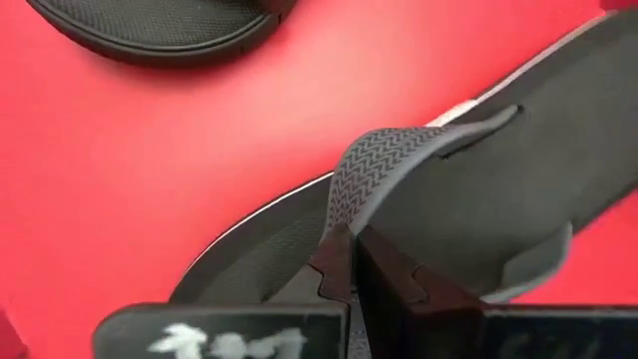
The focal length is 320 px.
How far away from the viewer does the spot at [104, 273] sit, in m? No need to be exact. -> approx. 0.17 metres
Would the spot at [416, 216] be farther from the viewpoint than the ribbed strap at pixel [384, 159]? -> yes
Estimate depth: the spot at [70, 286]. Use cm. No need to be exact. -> approx. 17 centimetres
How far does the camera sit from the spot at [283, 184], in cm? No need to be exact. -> approx. 19 centimetres
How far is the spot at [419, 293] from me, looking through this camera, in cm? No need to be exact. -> approx. 6 centimetres
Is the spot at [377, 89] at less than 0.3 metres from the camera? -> yes
